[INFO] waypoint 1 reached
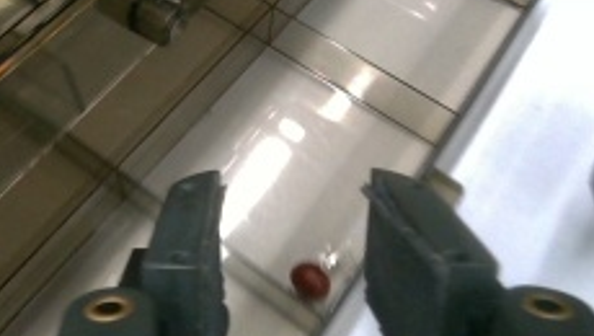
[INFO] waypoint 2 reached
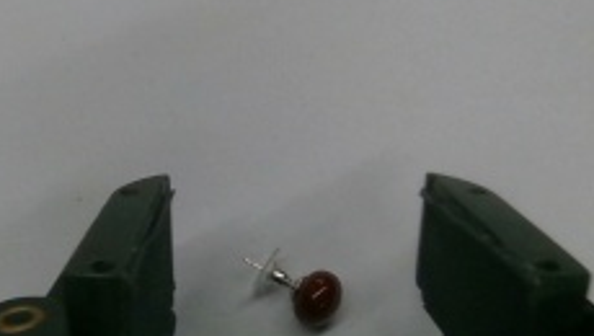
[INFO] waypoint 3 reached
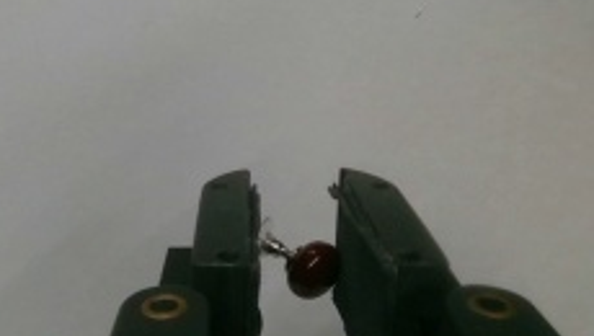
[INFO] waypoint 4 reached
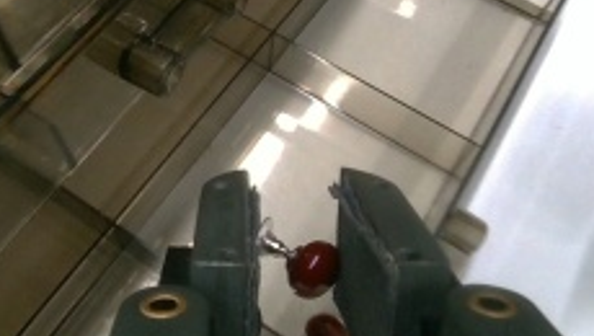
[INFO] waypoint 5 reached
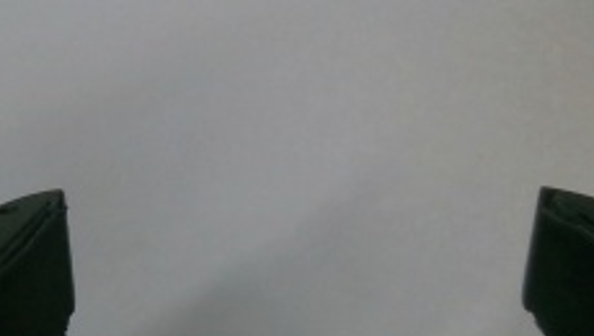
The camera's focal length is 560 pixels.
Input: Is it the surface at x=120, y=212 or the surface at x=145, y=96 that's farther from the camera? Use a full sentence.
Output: Looking at the surface at x=120, y=212 and the surface at x=145, y=96, the one further back is the surface at x=145, y=96.
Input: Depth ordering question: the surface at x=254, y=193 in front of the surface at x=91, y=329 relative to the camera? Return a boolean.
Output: false
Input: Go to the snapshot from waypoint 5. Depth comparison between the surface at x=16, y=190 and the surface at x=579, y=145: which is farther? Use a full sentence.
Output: For the surface at x=16, y=190 versus the surface at x=579, y=145, the deeper object is the surface at x=579, y=145.
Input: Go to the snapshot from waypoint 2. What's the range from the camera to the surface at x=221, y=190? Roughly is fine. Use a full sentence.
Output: The distance from the camera to the surface at x=221, y=190 is 5 inches.
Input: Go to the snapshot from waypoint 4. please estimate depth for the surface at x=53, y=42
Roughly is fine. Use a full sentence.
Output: The surface at x=53, y=42 appears at a camera distance of 4 inches.
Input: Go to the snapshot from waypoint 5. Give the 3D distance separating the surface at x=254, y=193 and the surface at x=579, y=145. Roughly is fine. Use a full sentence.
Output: The actual distance between the surface at x=254, y=193 and the surface at x=579, y=145 is close to 4 inches.
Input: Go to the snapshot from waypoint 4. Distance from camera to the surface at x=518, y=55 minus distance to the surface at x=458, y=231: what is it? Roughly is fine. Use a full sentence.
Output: The distance from the camera to the surface at x=518, y=55 minus the distance to the surface at x=458, y=231 comes out to 2 inches.
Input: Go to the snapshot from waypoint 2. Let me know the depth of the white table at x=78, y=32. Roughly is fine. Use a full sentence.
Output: The white table at x=78, y=32 has a depth from the camera of 6 inches.
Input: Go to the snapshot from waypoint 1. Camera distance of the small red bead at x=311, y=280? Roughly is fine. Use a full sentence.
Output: The range from the camera to the small red bead at x=311, y=280 is 6 inches.
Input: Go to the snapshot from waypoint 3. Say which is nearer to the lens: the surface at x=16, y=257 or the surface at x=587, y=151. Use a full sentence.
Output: Between the surface at x=16, y=257 and the surface at x=587, y=151, the one closer to the camera is the surface at x=16, y=257.
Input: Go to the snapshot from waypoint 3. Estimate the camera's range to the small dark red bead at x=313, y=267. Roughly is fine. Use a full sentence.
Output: The camera is separated from the small dark red bead at x=313, y=267 by 4 inches.
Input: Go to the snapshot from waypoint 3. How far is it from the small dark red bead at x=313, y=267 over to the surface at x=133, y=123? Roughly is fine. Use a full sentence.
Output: A straight line from the small dark red bead at x=313, y=267 to the surface at x=133, y=123 would be 4 inches long.
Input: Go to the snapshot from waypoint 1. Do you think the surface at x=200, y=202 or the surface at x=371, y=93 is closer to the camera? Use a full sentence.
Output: Of the surface at x=200, y=202 and the surface at x=371, y=93, nearest the camera position is the surface at x=200, y=202.
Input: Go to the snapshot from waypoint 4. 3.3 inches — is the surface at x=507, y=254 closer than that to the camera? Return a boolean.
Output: false
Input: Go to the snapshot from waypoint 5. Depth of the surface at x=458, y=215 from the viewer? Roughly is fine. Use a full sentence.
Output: The surface at x=458, y=215 is at a depth of 7 inches.
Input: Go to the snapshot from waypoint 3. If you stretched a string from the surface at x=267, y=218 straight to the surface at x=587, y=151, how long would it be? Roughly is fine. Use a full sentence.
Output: The Euclidean distance from the surface at x=267, y=218 to the surface at x=587, y=151 measures 4 inches.
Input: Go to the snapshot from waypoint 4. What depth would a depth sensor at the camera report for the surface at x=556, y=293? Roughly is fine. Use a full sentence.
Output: The surface at x=556, y=293 appears at a camera distance of 6 inches.
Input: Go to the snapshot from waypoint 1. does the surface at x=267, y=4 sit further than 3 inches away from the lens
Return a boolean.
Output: true
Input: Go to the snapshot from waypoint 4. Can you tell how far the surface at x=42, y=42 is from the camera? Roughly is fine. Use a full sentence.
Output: From where the picture was taken, the surface at x=42, y=42 is about 4 inches away.
